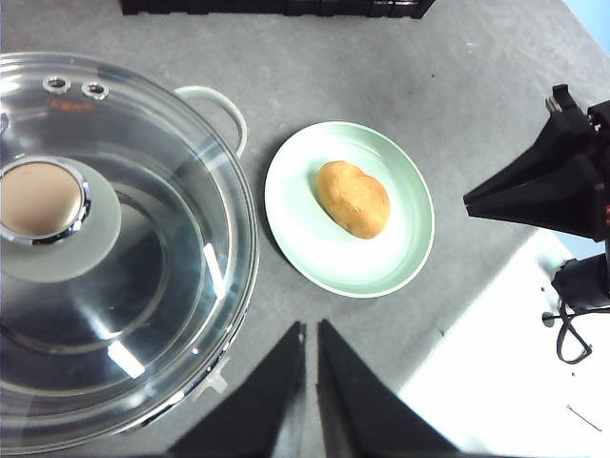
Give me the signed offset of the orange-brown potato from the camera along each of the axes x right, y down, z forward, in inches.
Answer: (1.5, -1.2, 17.7)
